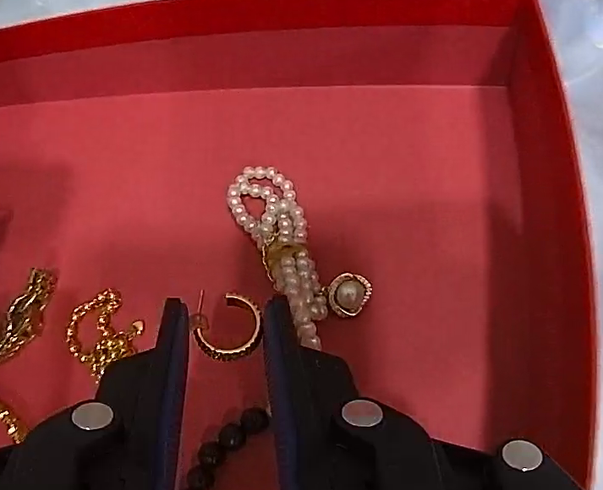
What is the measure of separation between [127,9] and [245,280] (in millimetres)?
101

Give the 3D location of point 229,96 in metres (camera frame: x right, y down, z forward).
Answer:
(-0.027, -0.057, 0.193)

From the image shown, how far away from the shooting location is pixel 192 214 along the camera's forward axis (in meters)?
0.18

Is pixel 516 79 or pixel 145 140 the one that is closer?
pixel 516 79

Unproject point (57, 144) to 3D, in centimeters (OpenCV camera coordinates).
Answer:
(-10.2, -4.1, 20.0)

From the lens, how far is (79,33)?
172mm

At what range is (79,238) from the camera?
181mm

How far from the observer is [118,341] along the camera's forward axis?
16.3 cm

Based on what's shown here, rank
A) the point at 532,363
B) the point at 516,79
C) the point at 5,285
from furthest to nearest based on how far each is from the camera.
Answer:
the point at 5,285 > the point at 516,79 > the point at 532,363

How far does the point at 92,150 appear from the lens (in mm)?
195

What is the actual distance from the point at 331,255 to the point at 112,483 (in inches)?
4.19

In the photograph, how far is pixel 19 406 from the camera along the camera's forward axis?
0.521 feet

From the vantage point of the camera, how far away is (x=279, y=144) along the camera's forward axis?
182 millimetres

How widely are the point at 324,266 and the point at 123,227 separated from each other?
0.241 feet

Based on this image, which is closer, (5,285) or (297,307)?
(297,307)

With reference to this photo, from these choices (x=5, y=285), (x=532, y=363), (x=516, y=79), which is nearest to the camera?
(x=532, y=363)

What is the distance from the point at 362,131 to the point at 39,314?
0.13 meters

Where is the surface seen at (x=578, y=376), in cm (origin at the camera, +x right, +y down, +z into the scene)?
(6.1, 3.0, 10.0)

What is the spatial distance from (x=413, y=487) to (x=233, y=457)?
0.09m

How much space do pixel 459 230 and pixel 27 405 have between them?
0.16 metres

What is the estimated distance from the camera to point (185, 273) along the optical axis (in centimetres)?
16.9

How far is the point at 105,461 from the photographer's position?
0.07 metres

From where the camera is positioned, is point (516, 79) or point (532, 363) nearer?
point (532, 363)
